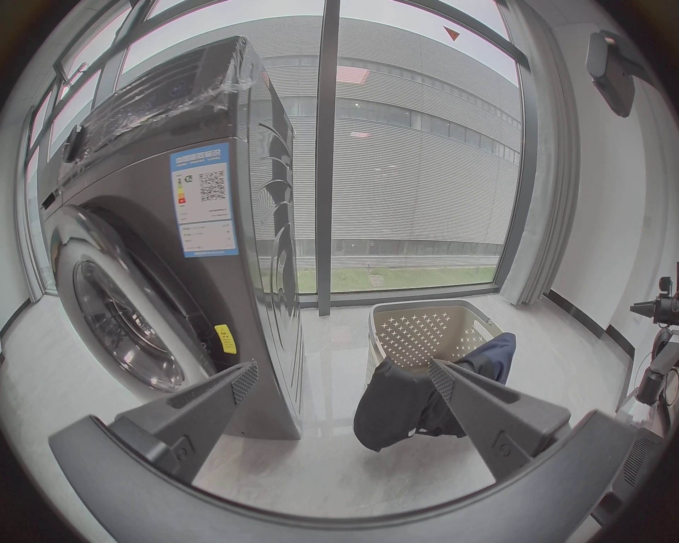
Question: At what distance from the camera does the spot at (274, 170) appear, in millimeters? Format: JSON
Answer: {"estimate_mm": 271}

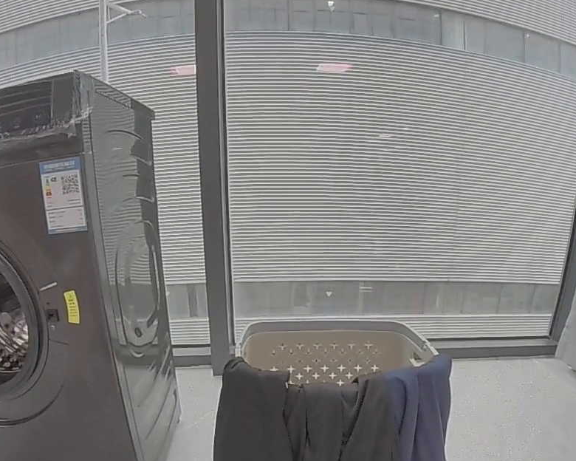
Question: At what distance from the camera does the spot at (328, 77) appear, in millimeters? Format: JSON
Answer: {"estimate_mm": 1330}

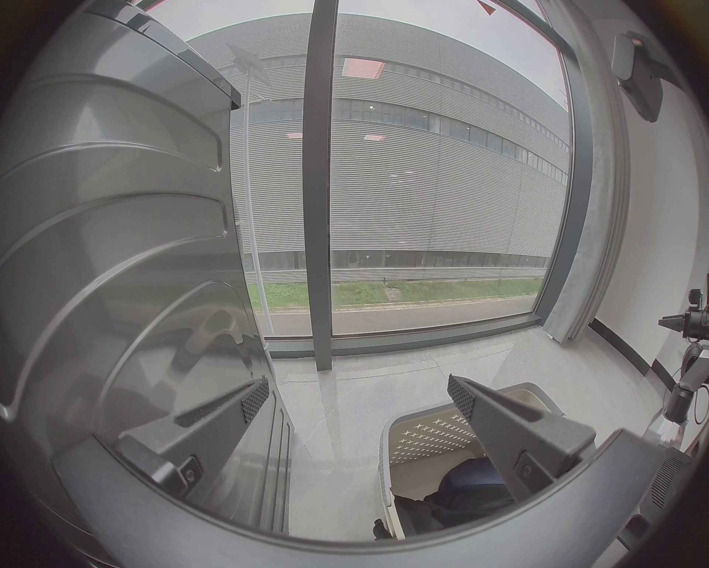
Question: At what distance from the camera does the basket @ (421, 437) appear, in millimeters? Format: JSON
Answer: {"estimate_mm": 328}

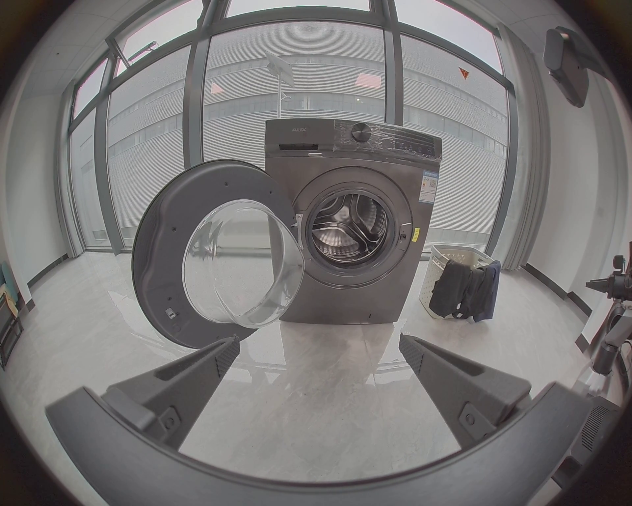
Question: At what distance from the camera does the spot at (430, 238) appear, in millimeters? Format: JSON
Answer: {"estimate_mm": 1438}

